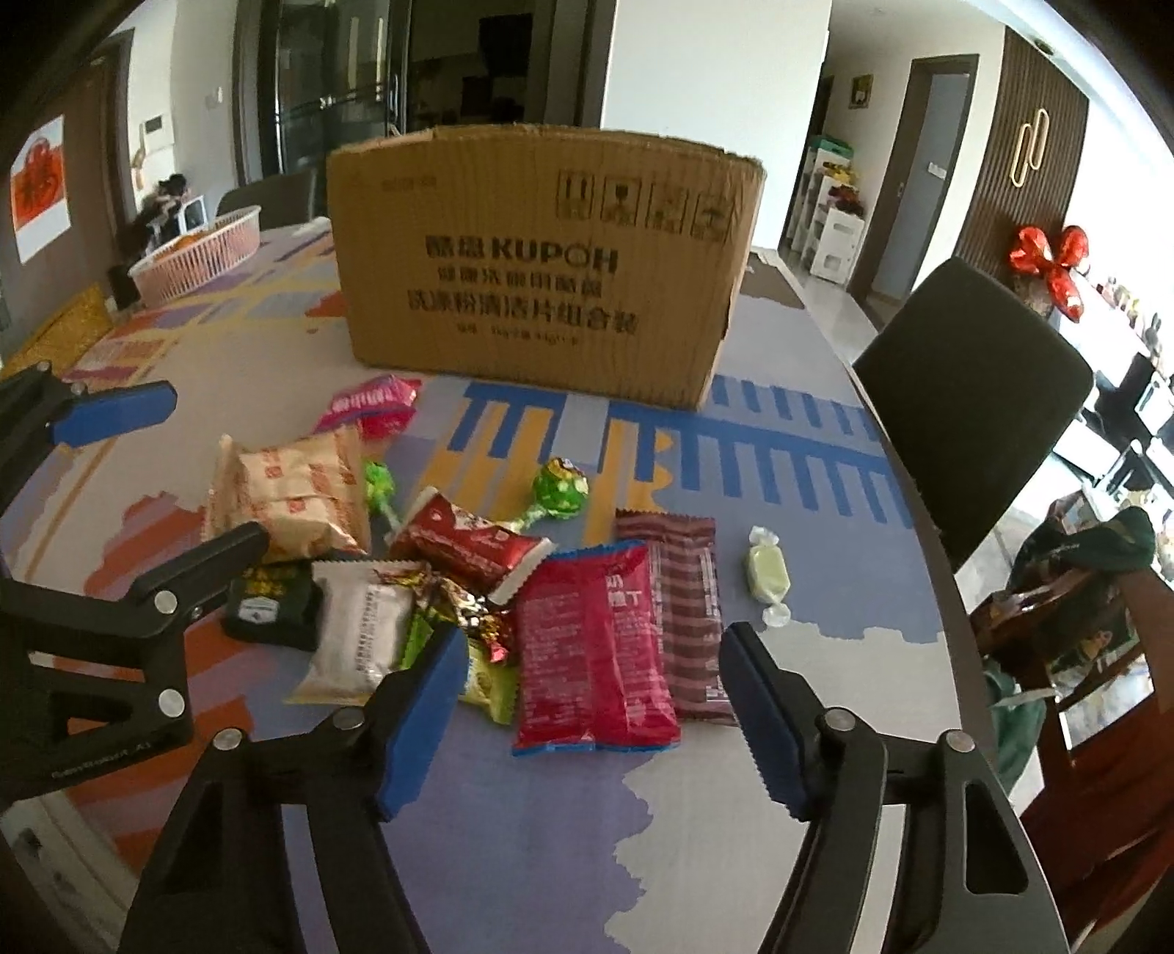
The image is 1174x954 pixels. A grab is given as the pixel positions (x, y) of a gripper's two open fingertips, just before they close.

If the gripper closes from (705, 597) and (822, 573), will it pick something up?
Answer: No

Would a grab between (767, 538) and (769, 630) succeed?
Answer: No

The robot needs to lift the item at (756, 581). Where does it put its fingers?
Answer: [[723, 575], [798, 576]]

